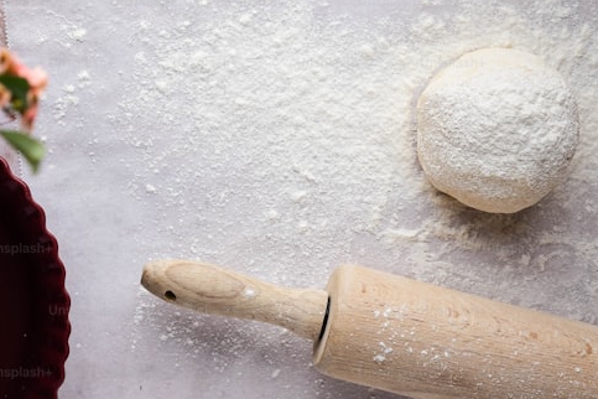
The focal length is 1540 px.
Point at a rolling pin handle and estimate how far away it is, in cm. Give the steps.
Location: (237, 295)
Endpoints: (143, 273), (326, 317)
Span in the image = sqrt((326 - 143)**2 + (317 - 273)**2) = 188 px
Actual span ~ 9.5 cm
Depth = focal length * actual span / span in the image = 1540 * 9.5 / 188 = 77.8 cm
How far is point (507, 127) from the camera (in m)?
0.77
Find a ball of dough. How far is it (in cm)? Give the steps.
Location: (497, 129)
Endpoints: (448, 193), (545, 63)
Span in the image = sqrt((545 - 448)**2 + (193 - 63)**2) = 162 px
Actual span ~ 8.2 cm
Depth = focal length * actual span / span in the image = 1540 * 8.2 / 162 = 78.0 cm
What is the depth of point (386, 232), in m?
0.83
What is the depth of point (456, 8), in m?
0.83
